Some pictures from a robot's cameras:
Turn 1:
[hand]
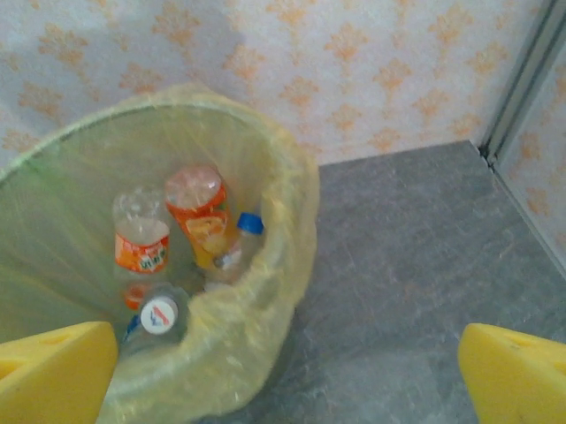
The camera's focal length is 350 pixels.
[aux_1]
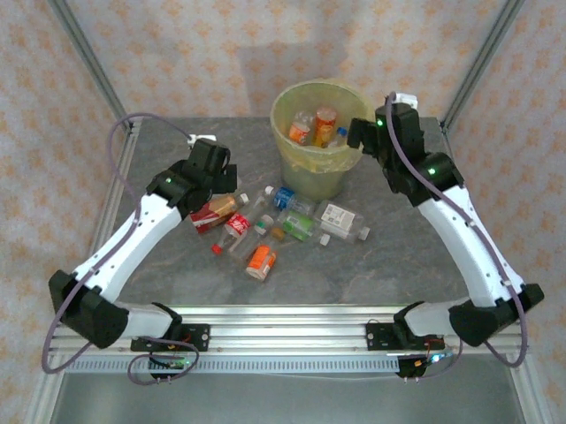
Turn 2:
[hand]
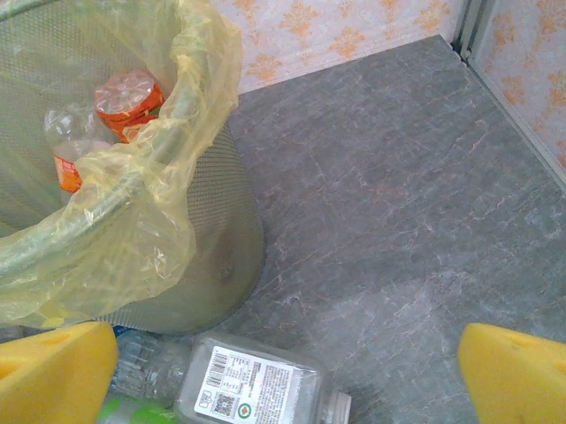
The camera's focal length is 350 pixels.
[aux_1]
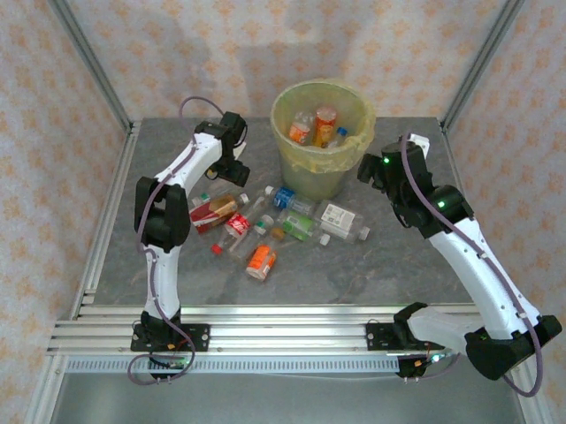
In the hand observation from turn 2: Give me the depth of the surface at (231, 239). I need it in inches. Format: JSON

{"value_in": 12.6}

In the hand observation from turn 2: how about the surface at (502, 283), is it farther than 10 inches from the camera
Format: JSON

{"value": true}

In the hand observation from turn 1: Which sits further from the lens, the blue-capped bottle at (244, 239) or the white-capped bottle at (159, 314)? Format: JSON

{"value": "blue-capped bottle"}

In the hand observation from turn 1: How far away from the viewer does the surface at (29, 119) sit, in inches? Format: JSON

{"value_in": 19.4}

